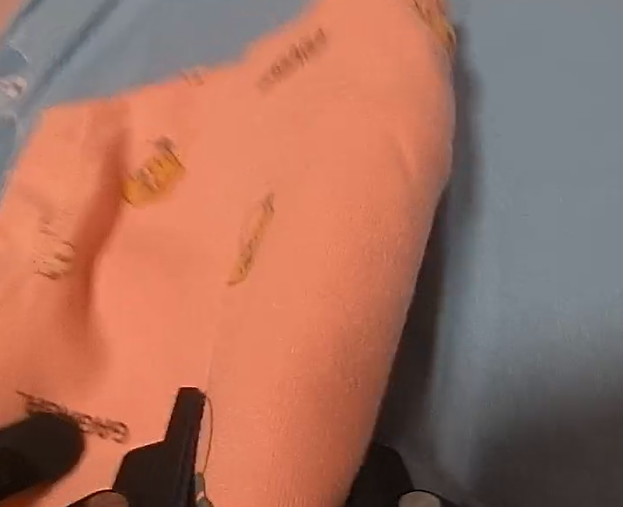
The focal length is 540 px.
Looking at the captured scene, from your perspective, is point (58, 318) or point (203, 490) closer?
point (203, 490)

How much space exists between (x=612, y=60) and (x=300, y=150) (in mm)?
105

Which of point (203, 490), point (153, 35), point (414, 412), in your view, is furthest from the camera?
point (153, 35)

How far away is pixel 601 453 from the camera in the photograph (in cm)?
9.8

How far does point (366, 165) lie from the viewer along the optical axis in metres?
0.111

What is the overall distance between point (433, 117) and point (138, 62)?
217 millimetres

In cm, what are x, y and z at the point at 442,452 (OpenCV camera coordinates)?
(3.0, 4.4, 11.4)

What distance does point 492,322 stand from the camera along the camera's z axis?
0.407 feet

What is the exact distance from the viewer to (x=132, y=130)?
18.9cm

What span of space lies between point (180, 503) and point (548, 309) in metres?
0.091

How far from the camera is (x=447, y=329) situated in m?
0.129

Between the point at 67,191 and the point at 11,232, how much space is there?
2.5 cm

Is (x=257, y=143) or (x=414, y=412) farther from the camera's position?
(x=257, y=143)

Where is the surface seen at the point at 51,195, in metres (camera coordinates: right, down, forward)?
(-0.091, -0.021, 0.173)

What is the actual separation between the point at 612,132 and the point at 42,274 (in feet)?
0.567

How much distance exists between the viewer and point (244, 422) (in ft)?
0.285

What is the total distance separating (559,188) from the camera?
132mm

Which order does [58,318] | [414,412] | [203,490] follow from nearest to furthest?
[203,490] → [414,412] → [58,318]

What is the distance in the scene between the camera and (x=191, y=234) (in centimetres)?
15.3

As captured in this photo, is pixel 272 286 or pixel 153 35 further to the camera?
pixel 153 35

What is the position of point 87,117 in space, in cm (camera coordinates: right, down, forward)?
(-8.7, -5.4, 19.5)

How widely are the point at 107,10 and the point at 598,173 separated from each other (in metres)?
0.336

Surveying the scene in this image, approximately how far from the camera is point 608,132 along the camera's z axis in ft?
0.435
